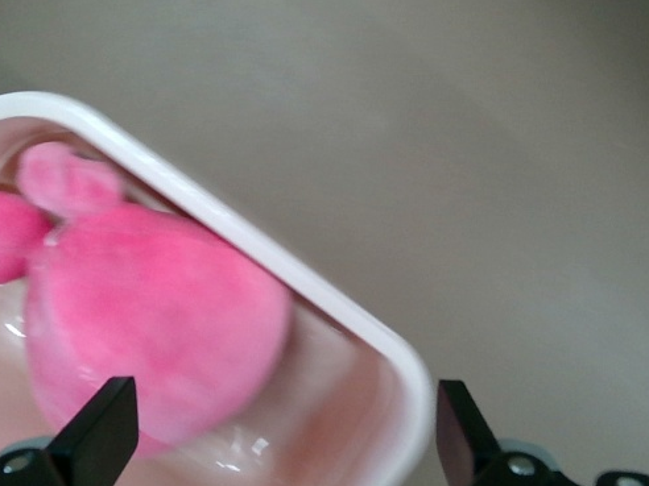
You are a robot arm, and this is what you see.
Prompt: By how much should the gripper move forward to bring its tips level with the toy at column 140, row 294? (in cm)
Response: 14.6 centimetres

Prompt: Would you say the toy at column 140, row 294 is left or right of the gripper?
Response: Left

